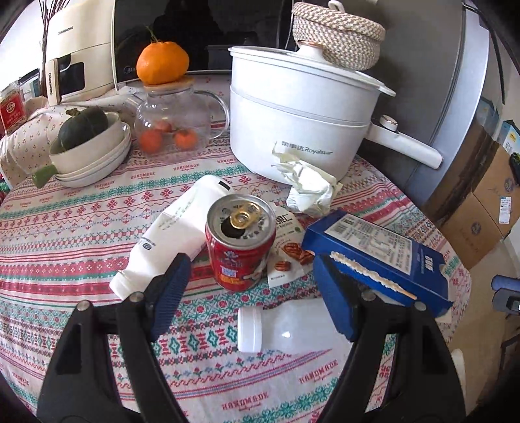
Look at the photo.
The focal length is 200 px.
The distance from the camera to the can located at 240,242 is 12cm.
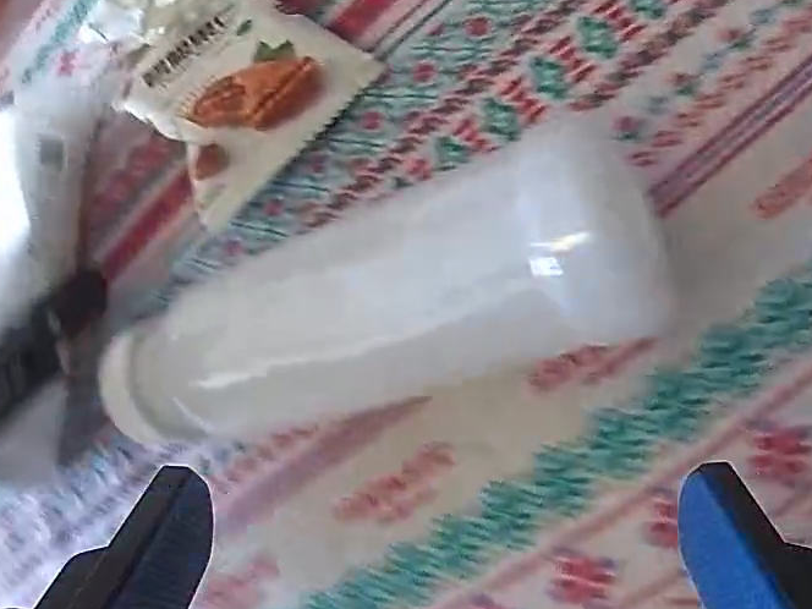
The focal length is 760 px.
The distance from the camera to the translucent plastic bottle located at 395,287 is 16cm.
